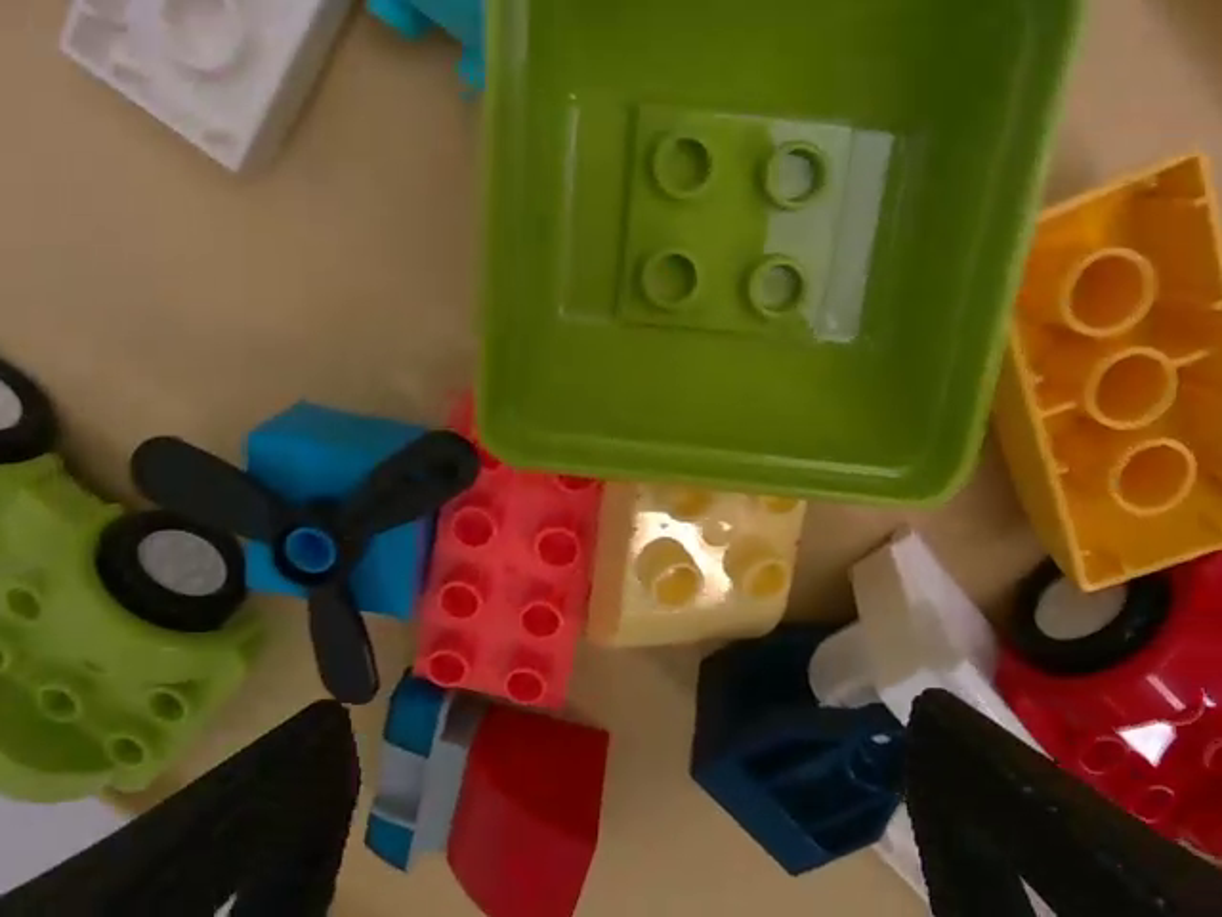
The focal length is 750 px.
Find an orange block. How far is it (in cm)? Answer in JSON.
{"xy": [1110, 390], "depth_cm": 12.2}
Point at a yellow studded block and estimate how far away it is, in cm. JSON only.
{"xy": [694, 564], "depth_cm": 12.9}
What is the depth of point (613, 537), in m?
0.135
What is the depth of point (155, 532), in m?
0.148
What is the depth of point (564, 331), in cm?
11.6
